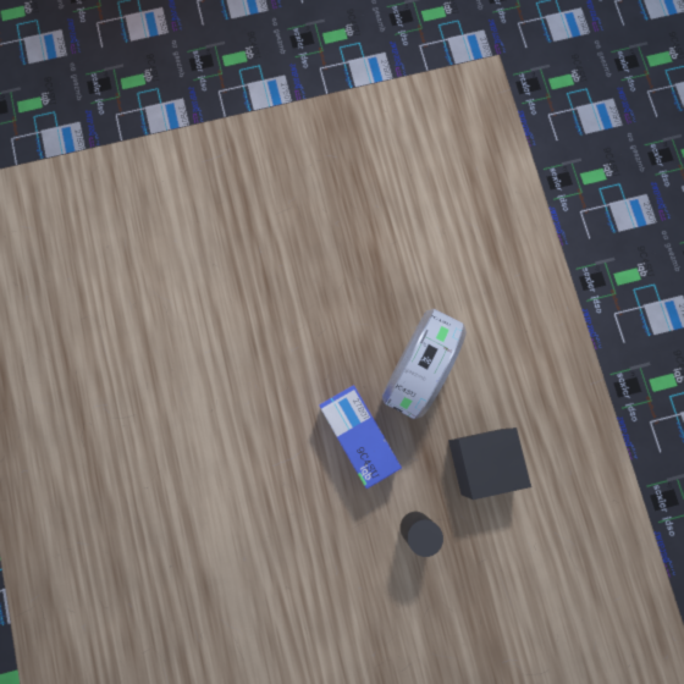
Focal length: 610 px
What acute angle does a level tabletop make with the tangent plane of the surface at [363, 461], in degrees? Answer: 0
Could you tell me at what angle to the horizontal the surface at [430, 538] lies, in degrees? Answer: 0
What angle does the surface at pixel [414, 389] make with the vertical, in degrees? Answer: 52
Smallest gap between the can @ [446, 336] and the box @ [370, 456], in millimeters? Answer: 14
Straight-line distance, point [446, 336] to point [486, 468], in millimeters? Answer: 109
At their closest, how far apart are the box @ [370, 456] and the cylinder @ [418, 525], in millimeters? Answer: 38
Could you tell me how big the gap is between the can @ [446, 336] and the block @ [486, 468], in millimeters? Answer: 33
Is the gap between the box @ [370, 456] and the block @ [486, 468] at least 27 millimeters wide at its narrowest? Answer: yes
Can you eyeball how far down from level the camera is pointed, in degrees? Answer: 81
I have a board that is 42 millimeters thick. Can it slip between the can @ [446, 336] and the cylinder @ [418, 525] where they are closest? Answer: yes
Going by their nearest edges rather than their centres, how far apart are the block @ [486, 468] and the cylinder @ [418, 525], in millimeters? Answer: 33
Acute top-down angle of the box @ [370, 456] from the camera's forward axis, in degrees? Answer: 31
